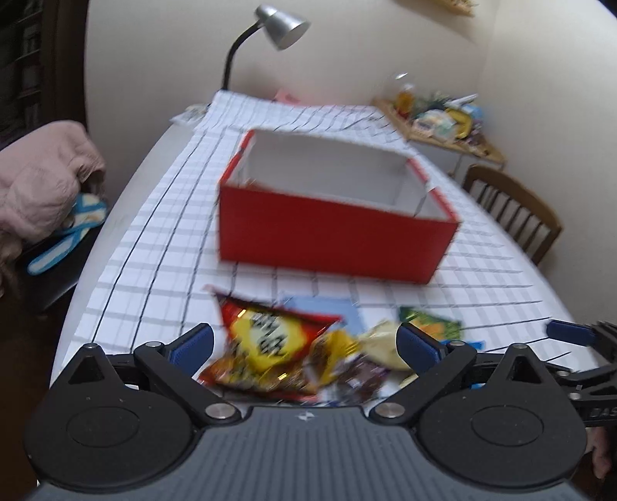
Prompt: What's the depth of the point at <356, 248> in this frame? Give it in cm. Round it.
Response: 33 centimetres

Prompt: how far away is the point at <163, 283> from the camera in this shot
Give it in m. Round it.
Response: 0.30 metres

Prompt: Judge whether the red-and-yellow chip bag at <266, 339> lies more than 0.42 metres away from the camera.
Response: no

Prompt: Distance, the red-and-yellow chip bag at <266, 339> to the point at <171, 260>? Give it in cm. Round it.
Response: 20 centimetres

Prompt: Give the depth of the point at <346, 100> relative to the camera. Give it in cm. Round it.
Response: 111 centimetres

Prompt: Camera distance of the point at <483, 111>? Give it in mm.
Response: 1151 millimetres

